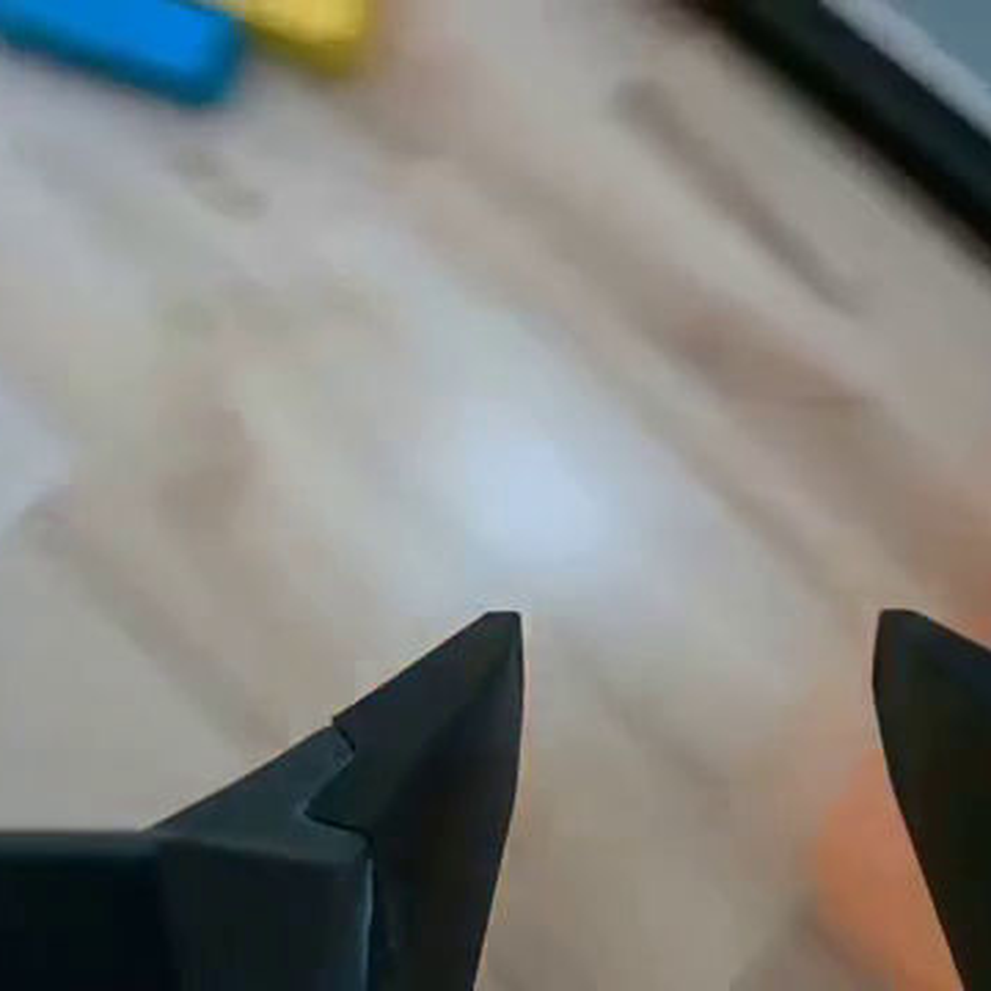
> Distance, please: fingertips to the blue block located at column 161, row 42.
24.4 cm
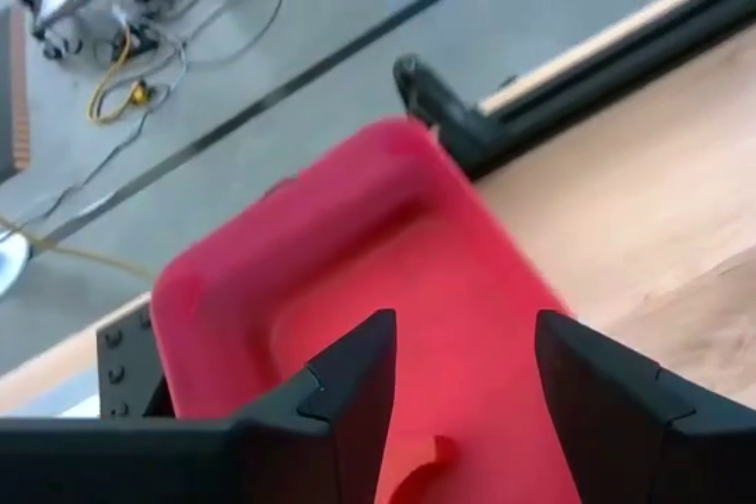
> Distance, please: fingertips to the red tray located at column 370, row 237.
12.5 cm
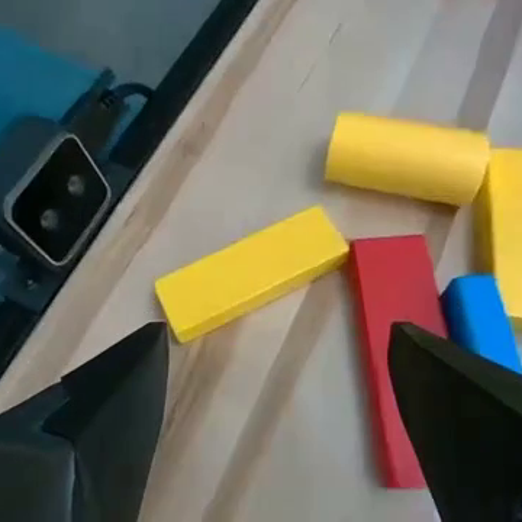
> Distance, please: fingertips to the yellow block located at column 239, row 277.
7.5 cm
